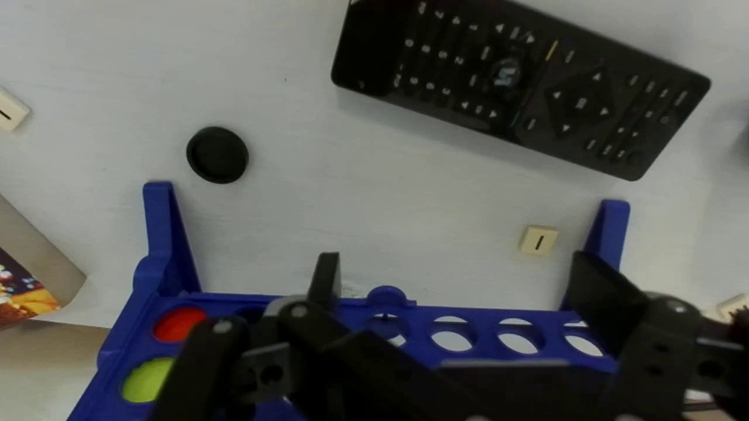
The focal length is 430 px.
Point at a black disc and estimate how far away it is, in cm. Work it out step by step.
Position in the image: (217, 155)
Edges: (196, 133), (240, 177)
Size in pixels = sqrt((240 - 196)^2 + (177 - 133)^2) = 62 px
Actual size ≈ 3.2 cm
Distance from the camera = focal length * actual size / size in pixels = 430 * 3.2 / 62 = 22.2 cm
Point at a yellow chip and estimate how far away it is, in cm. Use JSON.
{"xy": [147, 379], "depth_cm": 19.2}
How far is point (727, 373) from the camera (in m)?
0.113
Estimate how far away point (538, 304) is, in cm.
29.9
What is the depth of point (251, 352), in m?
0.109
